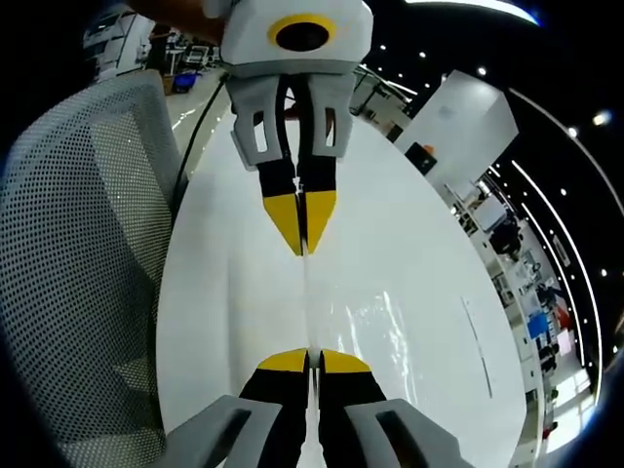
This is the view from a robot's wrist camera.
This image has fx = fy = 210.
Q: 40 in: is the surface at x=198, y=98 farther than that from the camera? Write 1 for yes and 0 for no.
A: 1
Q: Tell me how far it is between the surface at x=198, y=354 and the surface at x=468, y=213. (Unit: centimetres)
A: ~237.9 cm
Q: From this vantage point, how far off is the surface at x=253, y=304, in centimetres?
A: ~18.0 cm
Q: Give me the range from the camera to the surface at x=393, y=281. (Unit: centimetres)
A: ~30.4 cm
